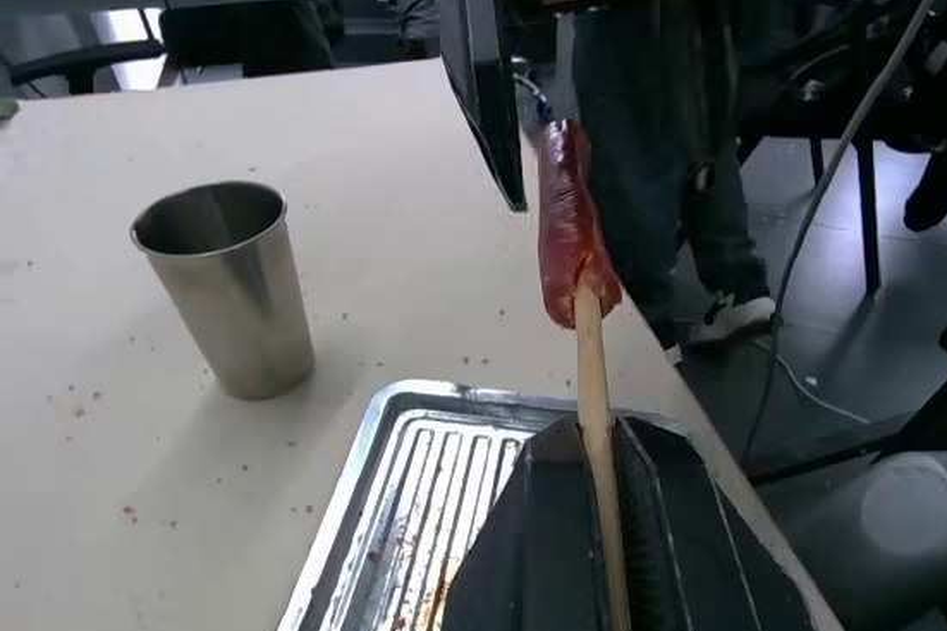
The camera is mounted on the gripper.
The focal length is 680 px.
How wide is the silver cup @ (203, 232) from the gripper's point of view? Measure in cm. 5.3 cm
What's the overall length of the silver cup @ (203, 232)? Measure in cm. 9.5 cm
Find the depth of the silver cup @ (203, 232). Measure in cm. 30.2 cm
How far back from the lens is the wooden skewer @ (593, 411)? Measure in cm. 9.7 cm
